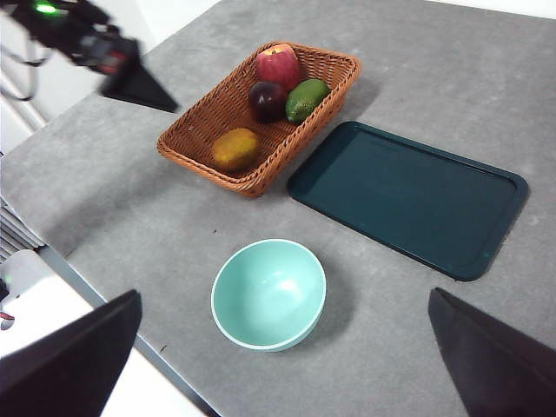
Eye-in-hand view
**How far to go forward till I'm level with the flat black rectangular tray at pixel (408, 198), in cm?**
35.6 cm

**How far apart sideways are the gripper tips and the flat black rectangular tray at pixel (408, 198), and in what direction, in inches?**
Right: 6.1 in

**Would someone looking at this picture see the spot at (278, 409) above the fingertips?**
No

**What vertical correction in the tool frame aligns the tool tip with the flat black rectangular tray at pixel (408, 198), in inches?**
Down: 3.7 in

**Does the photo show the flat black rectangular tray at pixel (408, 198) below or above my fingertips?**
Above

